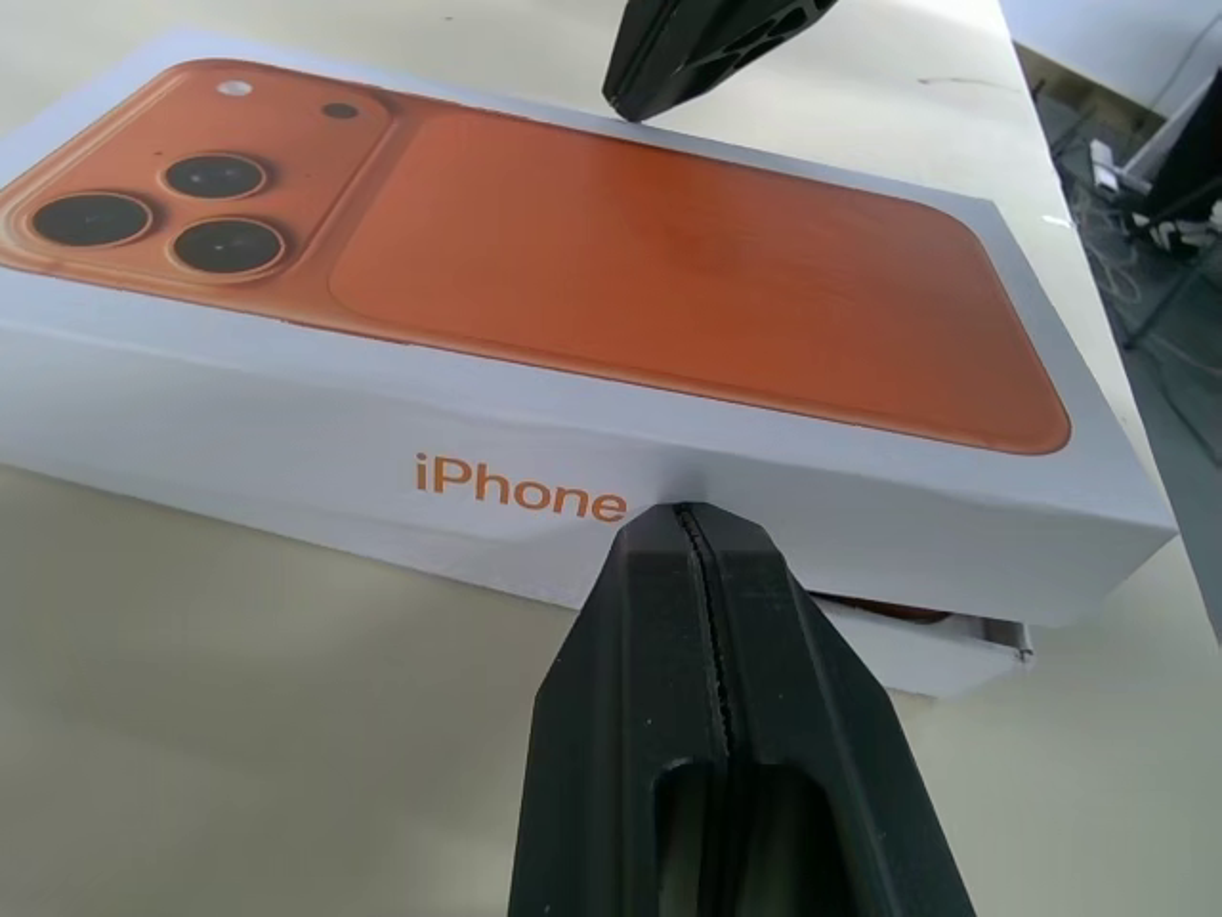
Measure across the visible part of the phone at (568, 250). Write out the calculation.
Real size ≈ 16.0 cm
Edges: (57, 151), (1028, 339)
Size in pixels = √((1028 − 57)² + (339 − 151)²) = 989 px
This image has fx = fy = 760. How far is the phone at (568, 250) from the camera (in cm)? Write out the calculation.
Distance from the camera = focal length × real size / size in pixels = 760 × 16.0 / 989 = 12.3 cm
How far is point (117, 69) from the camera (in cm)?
13.7
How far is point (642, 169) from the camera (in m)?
0.143
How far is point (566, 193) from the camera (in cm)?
13.3
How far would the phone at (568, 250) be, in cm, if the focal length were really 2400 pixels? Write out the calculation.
Distance from the camera = focal length × real size / size in pixels = 2400 × 16.0 / 989 = 38.8 cm
